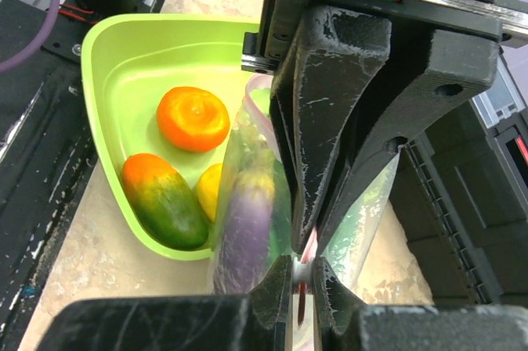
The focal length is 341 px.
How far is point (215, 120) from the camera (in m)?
0.404
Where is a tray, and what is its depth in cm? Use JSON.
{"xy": [127, 55], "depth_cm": 40.2}
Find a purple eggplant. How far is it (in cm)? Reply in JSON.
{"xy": [241, 228], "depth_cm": 21.3}
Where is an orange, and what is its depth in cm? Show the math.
Position in the image: (192, 118)
Endpoints: (182, 150), (203, 89)
Size in the image = sqrt((203 - 182)^2 + (150 - 89)^2) = 65 px
Real size: about 7.7 cm
Distance = focal length * real size / size in the image = 341 * 7.7 / 65 = 40.4 cm
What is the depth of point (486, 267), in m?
0.478
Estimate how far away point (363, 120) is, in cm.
12.0
